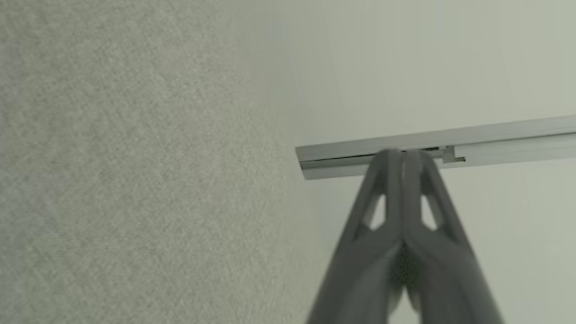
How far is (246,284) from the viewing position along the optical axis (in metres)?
0.308

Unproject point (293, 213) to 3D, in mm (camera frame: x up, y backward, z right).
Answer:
(-39, -395, 5)

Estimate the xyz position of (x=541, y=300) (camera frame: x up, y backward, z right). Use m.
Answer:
(-0.246, -0.801, 0.434)

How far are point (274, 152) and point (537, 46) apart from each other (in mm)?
435

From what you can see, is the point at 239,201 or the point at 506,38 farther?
the point at 506,38

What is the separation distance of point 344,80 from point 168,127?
48.3 cm

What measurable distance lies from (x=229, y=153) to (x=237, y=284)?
0.247 ft

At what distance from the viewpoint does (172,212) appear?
0.254m

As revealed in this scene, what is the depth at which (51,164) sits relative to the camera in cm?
19.7

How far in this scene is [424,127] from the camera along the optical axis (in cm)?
71.1

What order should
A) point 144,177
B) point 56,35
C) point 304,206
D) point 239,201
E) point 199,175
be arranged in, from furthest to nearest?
point 304,206
point 239,201
point 199,175
point 144,177
point 56,35

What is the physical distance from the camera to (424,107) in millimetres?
696

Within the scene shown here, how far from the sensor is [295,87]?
0.736 meters

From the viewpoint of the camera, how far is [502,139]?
26.92 inches

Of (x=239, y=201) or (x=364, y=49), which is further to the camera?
(x=364, y=49)

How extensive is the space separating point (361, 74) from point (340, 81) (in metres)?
0.034

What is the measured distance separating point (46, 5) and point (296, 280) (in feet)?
0.806

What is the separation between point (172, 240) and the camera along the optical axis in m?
0.252

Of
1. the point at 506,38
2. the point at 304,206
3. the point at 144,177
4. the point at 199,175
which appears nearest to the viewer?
the point at 144,177

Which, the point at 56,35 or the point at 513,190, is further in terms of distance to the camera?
the point at 513,190

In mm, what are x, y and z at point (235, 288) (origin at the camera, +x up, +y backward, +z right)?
(-70, -297, -28)

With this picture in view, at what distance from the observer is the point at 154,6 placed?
261 millimetres
